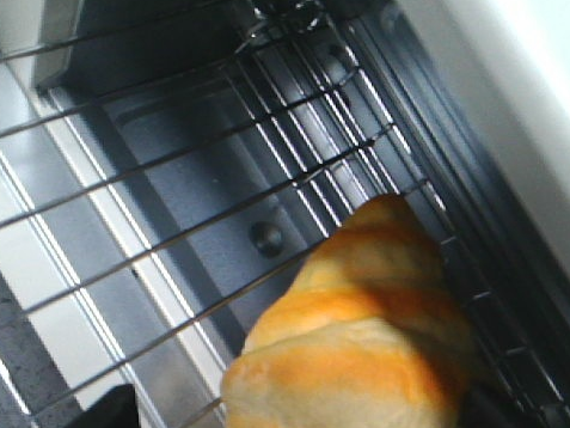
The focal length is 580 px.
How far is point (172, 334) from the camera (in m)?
0.196
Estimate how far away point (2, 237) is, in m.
0.183
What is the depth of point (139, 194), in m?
0.207
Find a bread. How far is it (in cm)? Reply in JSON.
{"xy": [355, 399], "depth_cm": 13.0}
